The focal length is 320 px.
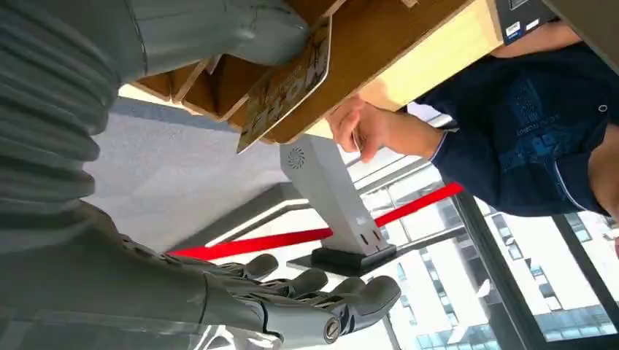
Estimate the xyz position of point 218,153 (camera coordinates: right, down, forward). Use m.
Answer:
(-0.594, -0.158, 2.055)

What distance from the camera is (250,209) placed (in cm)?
319.0

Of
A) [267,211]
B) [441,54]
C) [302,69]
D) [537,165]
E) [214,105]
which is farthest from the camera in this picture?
[267,211]

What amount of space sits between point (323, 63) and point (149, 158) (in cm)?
196.1

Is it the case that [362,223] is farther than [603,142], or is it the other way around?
[362,223]

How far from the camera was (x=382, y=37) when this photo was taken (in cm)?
12.8

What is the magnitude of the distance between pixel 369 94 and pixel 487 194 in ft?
1.104

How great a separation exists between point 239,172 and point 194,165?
0.430 m

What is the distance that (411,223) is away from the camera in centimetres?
337.2

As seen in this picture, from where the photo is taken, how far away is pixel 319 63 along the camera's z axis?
10.3cm

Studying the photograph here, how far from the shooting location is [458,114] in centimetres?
67.7

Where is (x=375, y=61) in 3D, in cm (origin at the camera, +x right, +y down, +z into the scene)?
(2.7, -4.8, 13.0)

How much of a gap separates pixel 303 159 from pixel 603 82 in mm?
888

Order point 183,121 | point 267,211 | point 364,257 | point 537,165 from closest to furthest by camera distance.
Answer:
point 537,165
point 364,257
point 183,121
point 267,211

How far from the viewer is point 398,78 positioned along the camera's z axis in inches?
17.31

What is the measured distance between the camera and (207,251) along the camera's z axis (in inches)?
33.63

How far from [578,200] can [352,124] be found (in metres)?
0.437

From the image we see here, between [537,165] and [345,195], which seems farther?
[345,195]

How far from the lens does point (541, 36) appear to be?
1.768 feet

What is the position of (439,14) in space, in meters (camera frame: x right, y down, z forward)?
(0.046, -0.059, 0.112)

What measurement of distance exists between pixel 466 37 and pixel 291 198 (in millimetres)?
2757

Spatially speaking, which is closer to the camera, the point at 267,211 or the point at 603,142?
the point at 603,142

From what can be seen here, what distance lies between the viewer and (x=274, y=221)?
3.043m
